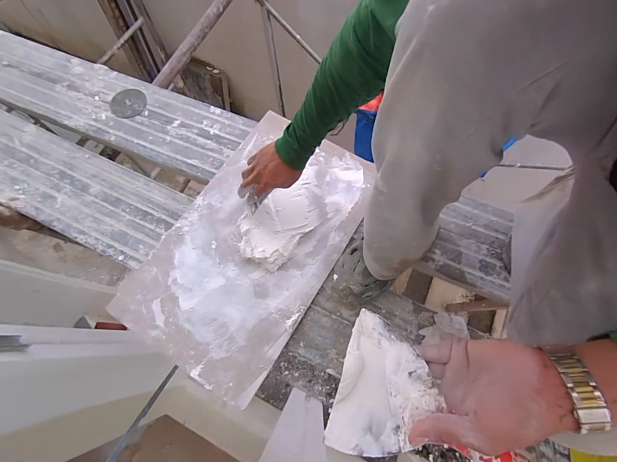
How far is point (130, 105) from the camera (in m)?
0.773
